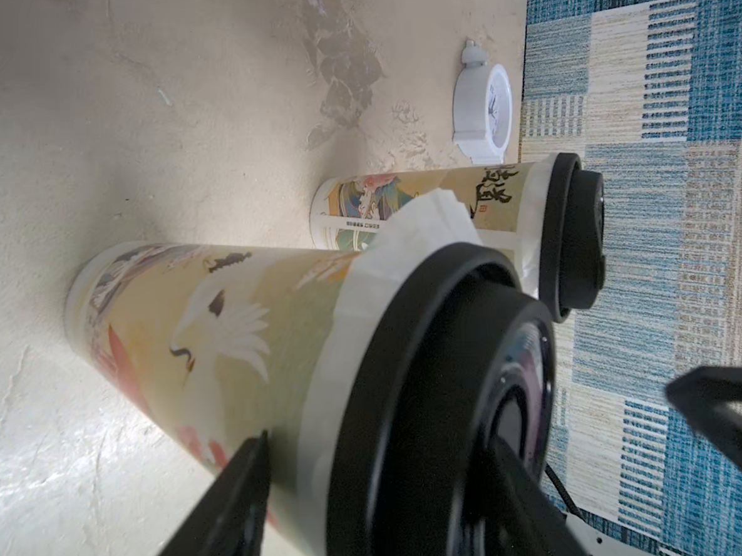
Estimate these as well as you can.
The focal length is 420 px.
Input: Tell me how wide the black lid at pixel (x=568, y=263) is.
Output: 3.0cm
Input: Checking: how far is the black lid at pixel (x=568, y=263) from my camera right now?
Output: 22.7cm
